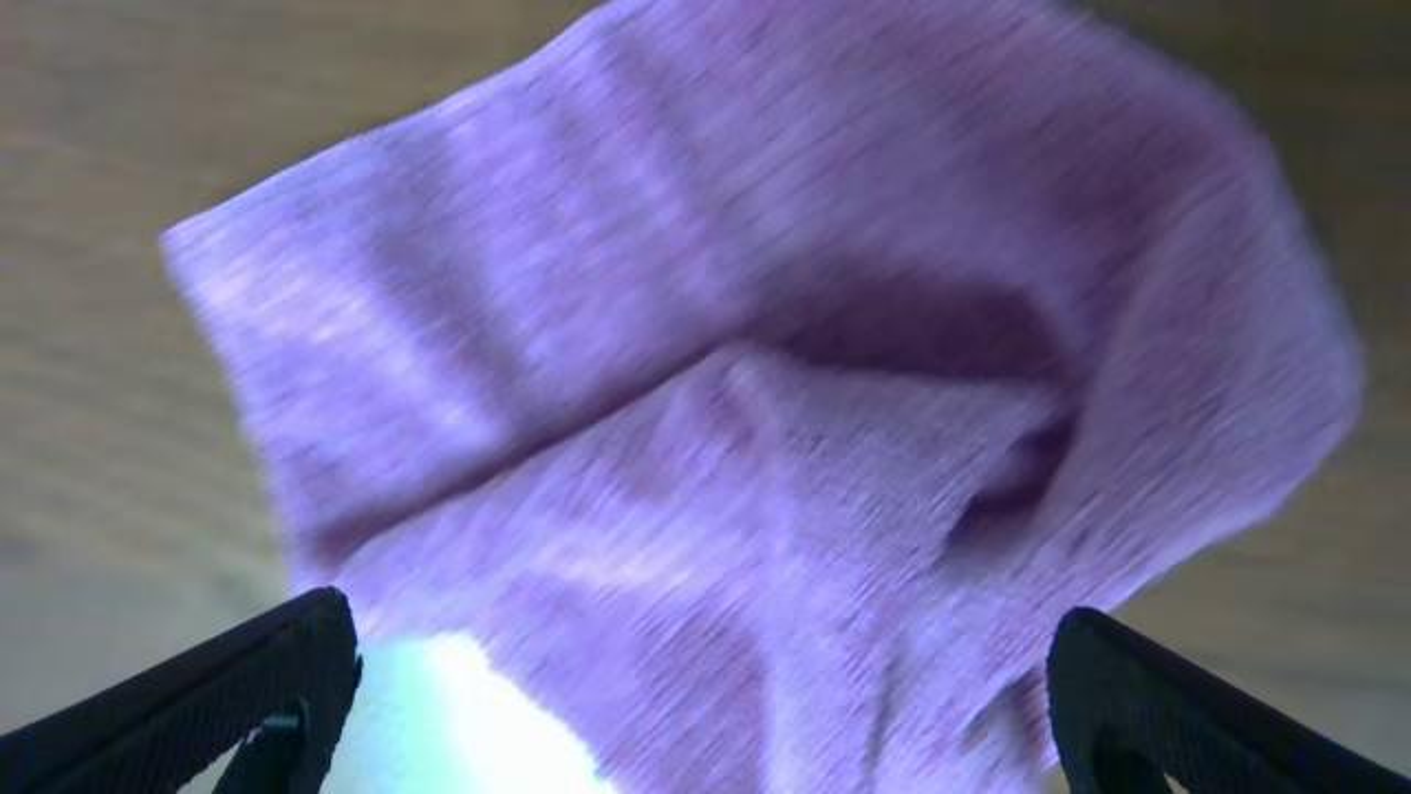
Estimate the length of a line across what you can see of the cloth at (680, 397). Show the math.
Real span ≈ 29.5 cm
Endpoints: (239, 397), (1359, 397)
Span in pixels = 1359 − 239 = 1120 px
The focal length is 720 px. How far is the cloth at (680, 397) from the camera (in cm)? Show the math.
Distance = focal length × real span ÷ span in pixels = 720 × 29.5 ÷ 1120 = 19.0 cm
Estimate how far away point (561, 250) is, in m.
0.191
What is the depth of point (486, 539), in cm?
20.4
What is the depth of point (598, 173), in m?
0.187
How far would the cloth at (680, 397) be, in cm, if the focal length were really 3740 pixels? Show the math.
Distance = focal length × real span ÷ span in pixels = 3740 × 29.5 ÷ 1120 = 98.5 cm
